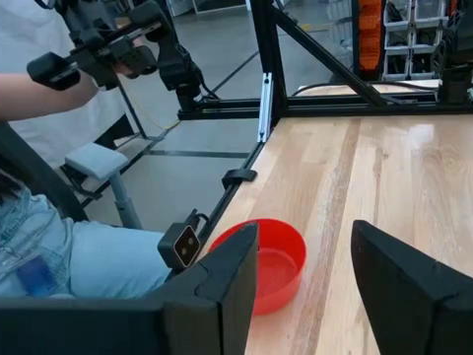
would 0.4 metres of forward travel leave the gripper short of the red bowl at pixel column 282, row 243 No
which way in the cam pic up or down so the jaws face the red bowl at pixel column 282, row 243 down
